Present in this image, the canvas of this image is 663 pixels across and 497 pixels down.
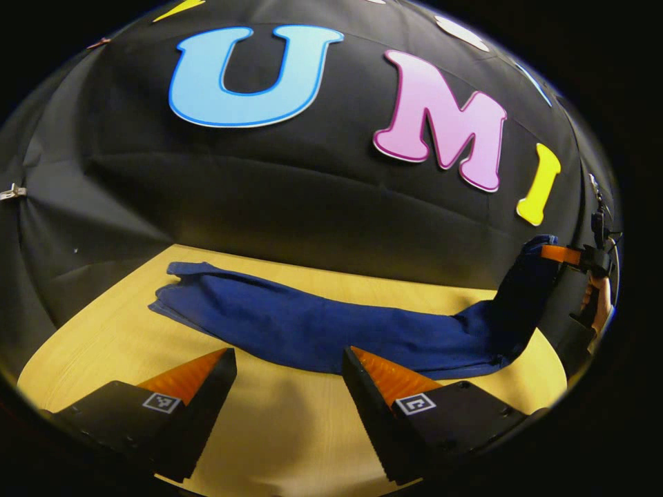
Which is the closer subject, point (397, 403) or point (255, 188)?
point (397, 403)

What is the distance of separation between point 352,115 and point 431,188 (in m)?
0.22

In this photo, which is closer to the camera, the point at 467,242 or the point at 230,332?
the point at 230,332

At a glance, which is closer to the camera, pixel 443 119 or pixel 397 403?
pixel 397 403

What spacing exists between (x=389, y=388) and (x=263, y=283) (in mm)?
326

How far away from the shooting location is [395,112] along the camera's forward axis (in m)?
0.33

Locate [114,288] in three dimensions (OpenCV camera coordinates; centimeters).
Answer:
(-43.8, 9.5, 28.0)

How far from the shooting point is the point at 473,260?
533 mm

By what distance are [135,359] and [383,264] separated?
547 millimetres

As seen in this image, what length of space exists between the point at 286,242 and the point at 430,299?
0.39 m

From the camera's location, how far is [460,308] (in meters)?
0.49

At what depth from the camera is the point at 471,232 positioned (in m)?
0.48

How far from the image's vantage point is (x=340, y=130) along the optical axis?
34.3cm

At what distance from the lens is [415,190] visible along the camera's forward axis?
0.42m

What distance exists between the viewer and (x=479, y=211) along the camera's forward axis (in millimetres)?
446

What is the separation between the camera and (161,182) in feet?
1.18

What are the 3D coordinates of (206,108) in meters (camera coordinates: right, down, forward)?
(-0.214, -0.301, 0.282)
